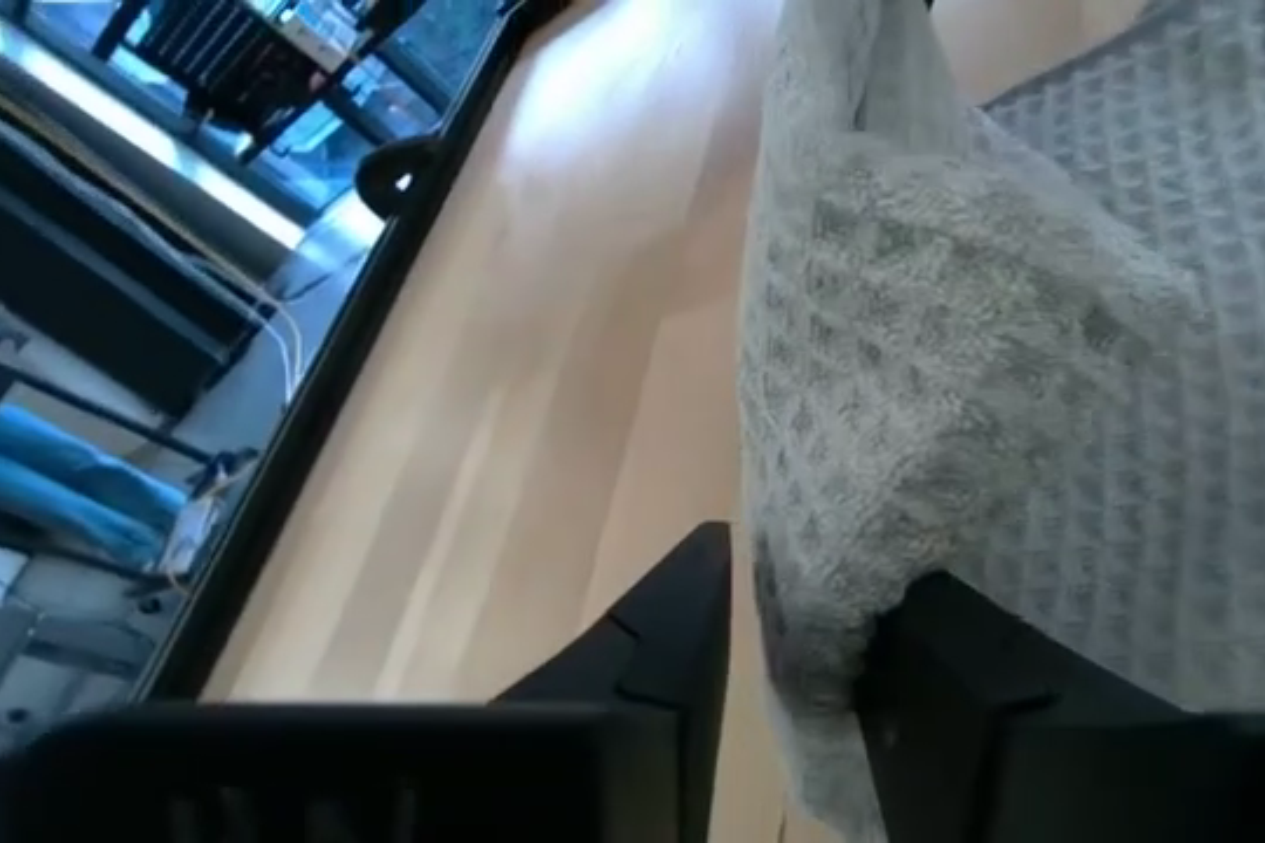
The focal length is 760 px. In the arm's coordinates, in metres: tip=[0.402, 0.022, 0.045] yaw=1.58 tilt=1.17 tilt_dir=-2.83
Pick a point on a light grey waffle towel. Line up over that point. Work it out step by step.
Light grey waffle towel: pixel (959, 303)
Where the gripper would land: (937, 678)
Offset right in the picture ≈ 0.037 m
Offset up in the picture ≈ 0.009 m
Picture right, in the arm's axes = (cos(yaw), sin(yaw)) = (cos(1.58), sin(1.58)) = (-0.009, 1.000)
Picture up, in the arm's axes = (-sin(yaw), cos(yaw)) = (-1.000, -0.009)
Move = offset right · picture right + offset up · picture up = 0.037 · (-0.009, 1.000) + 0.009 · (-1.000, -0.009) = (-0.009, 0.037) m
Goal = tip + move = (0.402, 0.022) + (-0.009, 0.037) = (0.393, 0.059) m
Length of the move = √((-0.009)² + 0.037²) = 0.038 m
Lined up before moving (within 0.02 m)? 0.038 ≥ 0.02, so no
